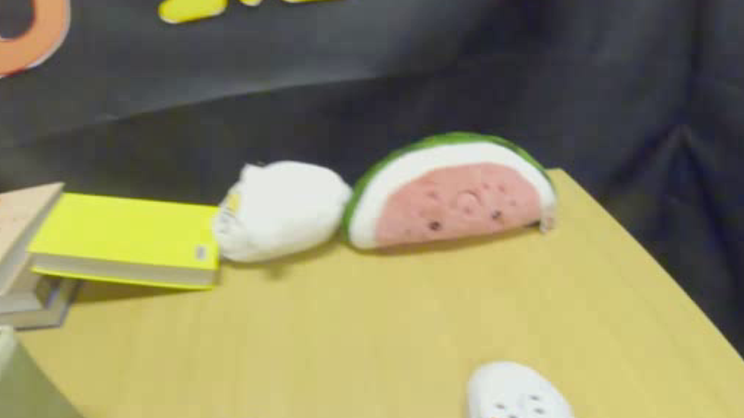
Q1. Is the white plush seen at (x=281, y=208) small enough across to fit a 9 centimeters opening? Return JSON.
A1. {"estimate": false}

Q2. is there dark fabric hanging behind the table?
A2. yes, a dark cloth

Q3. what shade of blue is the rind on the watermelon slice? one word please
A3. green

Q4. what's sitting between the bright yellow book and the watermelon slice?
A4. a white plush-looking thing

